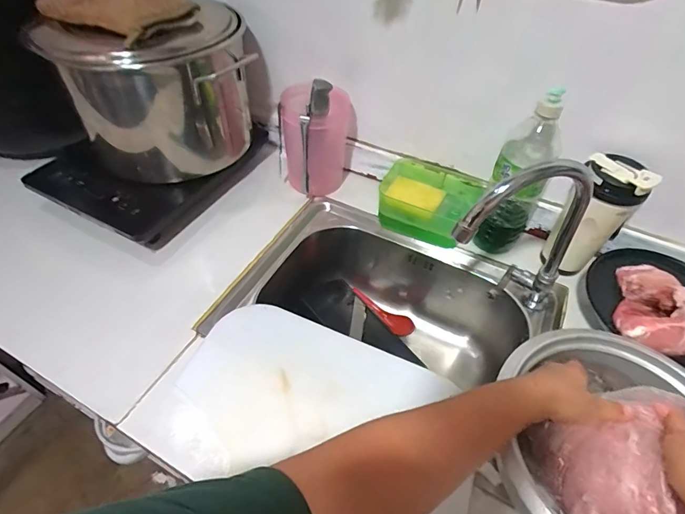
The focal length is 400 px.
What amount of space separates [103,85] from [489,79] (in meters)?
0.599

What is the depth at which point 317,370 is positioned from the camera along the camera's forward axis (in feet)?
1.715

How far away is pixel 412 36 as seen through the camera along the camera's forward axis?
0.582 meters

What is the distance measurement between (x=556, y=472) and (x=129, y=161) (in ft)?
2.515

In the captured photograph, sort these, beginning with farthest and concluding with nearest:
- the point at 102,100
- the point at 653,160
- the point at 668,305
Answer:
the point at 102,100, the point at 653,160, the point at 668,305

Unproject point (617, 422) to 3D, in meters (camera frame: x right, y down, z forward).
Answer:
(0.274, 0.165, 0.395)

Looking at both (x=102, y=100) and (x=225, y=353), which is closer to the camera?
(x=225, y=353)

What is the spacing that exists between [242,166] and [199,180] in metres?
0.101

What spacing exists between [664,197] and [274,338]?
60.5 cm

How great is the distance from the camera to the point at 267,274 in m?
0.645

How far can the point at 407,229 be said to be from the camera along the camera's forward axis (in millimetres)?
693

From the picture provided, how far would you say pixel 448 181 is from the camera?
69.3cm

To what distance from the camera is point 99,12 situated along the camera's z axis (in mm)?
585

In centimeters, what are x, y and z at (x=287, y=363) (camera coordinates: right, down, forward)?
(-7.3, 14.2, 53.0)

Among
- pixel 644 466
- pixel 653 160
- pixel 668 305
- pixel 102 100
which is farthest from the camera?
pixel 102 100

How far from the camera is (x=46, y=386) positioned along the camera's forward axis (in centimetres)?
128.8

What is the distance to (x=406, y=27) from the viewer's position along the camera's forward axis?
57.2cm

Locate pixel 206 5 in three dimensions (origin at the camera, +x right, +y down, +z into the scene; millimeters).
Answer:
(-206, -379, 600)

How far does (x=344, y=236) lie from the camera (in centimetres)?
69.9

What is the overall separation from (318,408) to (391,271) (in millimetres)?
339

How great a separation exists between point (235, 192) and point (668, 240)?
0.703m
